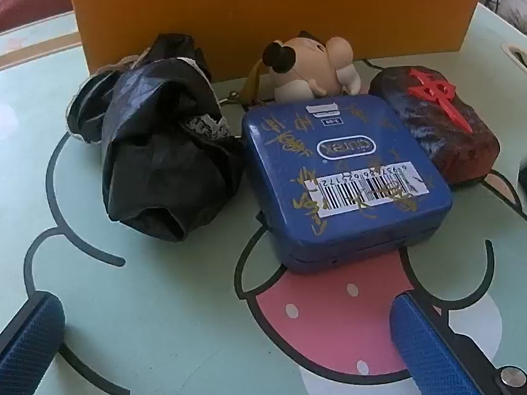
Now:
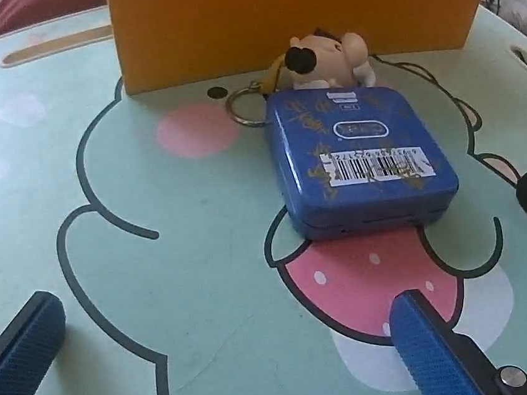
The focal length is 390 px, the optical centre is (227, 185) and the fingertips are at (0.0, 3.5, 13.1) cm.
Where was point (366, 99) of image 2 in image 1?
[351, 111]
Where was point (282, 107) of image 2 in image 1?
[260, 127]
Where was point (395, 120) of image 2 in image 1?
[383, 134]
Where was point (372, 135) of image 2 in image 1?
[359, 153]
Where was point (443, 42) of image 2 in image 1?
[438, 44]
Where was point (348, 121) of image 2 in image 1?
[333, 138]
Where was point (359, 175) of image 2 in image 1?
[348, 201]
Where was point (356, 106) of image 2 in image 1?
[339, 121]
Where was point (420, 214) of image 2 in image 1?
[410, 235]
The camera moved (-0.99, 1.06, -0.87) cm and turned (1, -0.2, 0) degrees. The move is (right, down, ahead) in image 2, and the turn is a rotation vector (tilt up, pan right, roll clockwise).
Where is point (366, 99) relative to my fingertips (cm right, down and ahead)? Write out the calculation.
In image 1: (351, 111)
Lens distortion: too large to triangulate
Depth ≈ 15.0 cm
Right of the camera ≈ 5.7 cm
Down from the camera ≈ -3.5 cm
From the fingertips = (right, down, depth) - fingertips = (5.7, -3.5, 15.0) - (0.0, 3.5, 13.1) = (5.7, -7.0, 1.9) cm
Between the fingers? no
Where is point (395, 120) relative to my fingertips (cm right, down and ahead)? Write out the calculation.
In image 1: (383, 134)
Lens distortion: too large to triangulate
Depth ≈ 14.1 cm
Right of the camera ≈ 6.6 cm
Down from the camera ≈ -2.5 cm
From the fingertips = (right, down, depth) - fingertips = (6.6, -2.5, 14.1) - (0.0, 3.5, 13.1) = (6.6, -6.0, 1.0) cm
Between the fingers? no
